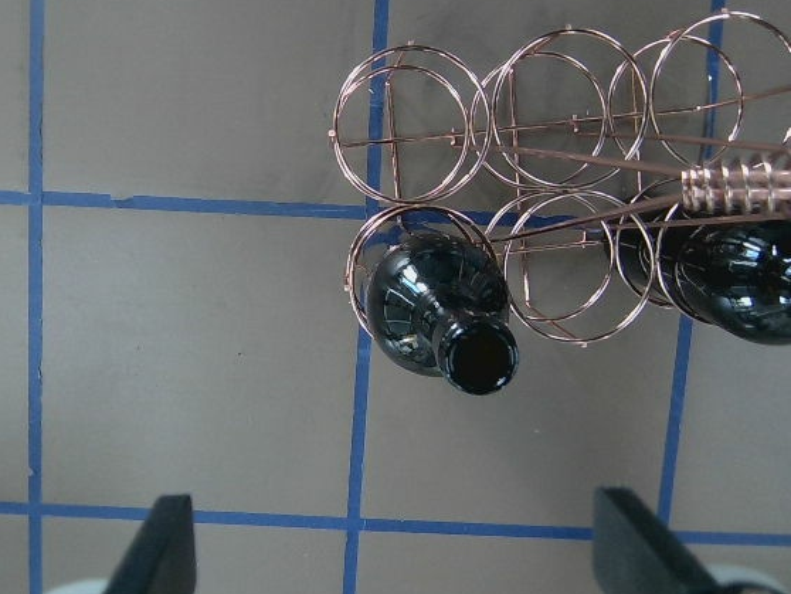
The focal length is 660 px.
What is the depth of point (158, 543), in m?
0.121
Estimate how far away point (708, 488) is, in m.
0.503
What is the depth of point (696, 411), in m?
0.496
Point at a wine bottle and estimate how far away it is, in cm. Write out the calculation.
Location: (437, 294)
Endpoints: (423, 374), (473, 246)
Size in the image = √((473 - 423)² + (374 - 246)²) = 137 px
Physical size ≈ 6.9 cm
Distance = focal length × physical size / size in the image = 660 × 6.9 / 137 = 33.2 cm
